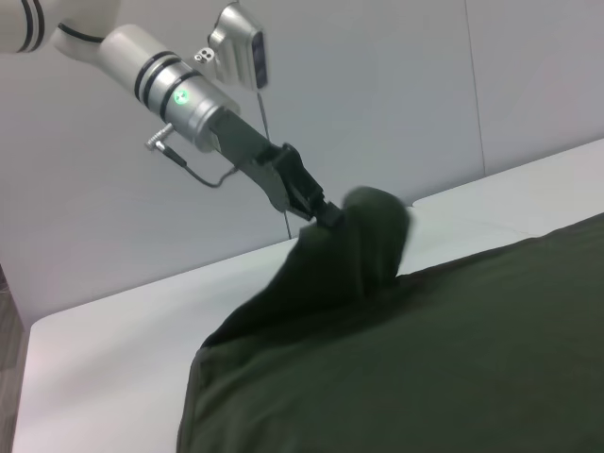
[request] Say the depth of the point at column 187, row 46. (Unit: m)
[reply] Somewhere near 0.808 m.
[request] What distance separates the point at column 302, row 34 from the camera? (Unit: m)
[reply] I'd say 0.863 m.
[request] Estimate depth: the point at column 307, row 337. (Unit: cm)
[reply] Maybe 54.4 cm.
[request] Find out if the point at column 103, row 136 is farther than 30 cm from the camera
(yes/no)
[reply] Yes
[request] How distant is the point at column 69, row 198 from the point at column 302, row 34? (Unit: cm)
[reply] My estimate is 41.3 cm.
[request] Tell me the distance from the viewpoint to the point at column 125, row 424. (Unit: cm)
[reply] Roughly 48.4 cm.
